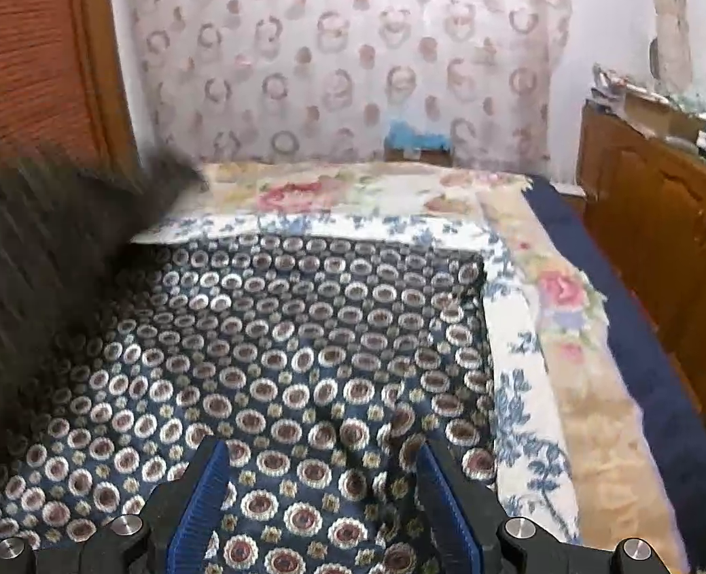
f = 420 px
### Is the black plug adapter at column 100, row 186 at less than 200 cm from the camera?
I can't answer that: there isn't a black plug adapter in the photo.

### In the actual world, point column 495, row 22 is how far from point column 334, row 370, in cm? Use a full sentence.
Going straight from point column 495, row 22 to point column 334, row 370 covers 206.2 cm.

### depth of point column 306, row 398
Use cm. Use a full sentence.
From the look of it, point column 306, row 398 is 20.3 cm from the camera.

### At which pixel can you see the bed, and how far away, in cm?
column 558, row 294, 76.8 cm

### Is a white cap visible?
no

